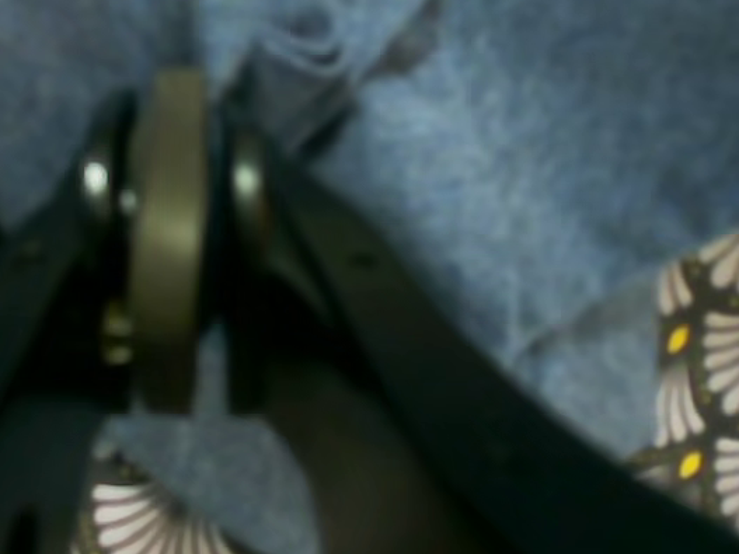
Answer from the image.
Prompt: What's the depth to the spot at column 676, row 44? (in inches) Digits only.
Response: 5.0

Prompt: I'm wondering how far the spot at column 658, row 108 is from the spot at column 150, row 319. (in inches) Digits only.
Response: 3.5

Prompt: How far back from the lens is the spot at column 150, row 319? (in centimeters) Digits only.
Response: 8.6

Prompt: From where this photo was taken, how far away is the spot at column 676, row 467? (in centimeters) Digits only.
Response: 19.2

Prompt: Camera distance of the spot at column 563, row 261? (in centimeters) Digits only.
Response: 14.1

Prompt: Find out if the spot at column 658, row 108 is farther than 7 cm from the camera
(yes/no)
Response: Yes.

